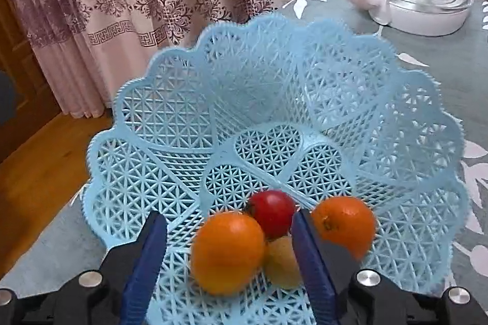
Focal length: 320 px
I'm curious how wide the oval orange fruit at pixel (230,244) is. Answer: Looks like 35 millimeters.
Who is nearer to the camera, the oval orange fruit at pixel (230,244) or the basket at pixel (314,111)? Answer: Pretty sure it's the oval orange fruit.
